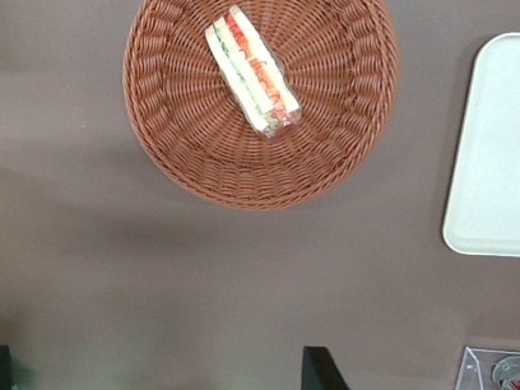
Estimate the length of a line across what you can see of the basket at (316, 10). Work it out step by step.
Physical size ≈ 29.0 cm
Edge pixels: (124, 70), (397, 70)
Size in pixels = 397 − 124 = 273 px
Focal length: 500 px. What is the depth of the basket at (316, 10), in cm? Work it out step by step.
Distance from the camera = focal length × physical size ÷ size in pixels = 500 × 29.0 ÷ 273 = 53.1 cm
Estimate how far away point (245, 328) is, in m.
0.691
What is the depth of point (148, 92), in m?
0.569
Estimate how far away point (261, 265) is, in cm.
65.9
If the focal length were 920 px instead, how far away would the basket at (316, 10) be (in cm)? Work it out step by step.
Distance from the camera = focal length × physical size ÷ size in pixels = 920 × 29.0 ÷ 273 = 97.7 cm
